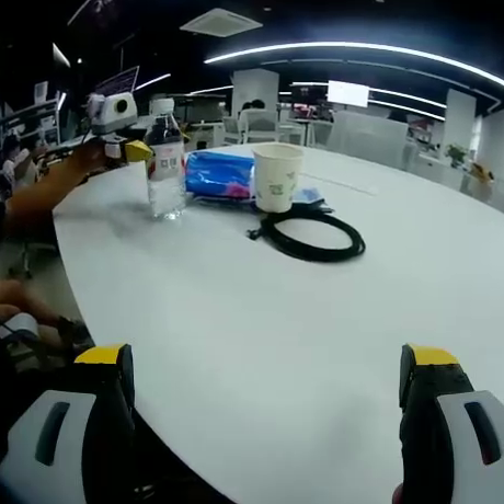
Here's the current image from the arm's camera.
For my lab report, what is the width of the white paper cup located at column 278, row 161?
[a] 2.3 in
[b] 1.2 in
Answer: a
Find the real distance, not the image one, between the white paper cup located at column 278, row 161 and the bottle located at column 164, row 137.
[a] 3.6 in
[b] 6.3 in
[c] 10.9 in
Answer: b
How far from the camera would you say the bottle located at column 164, row 137 is?
[a] 10.9 in
[b] 5.1 in
[c] 15.9 in
[d] 7.5 in
Answer: a
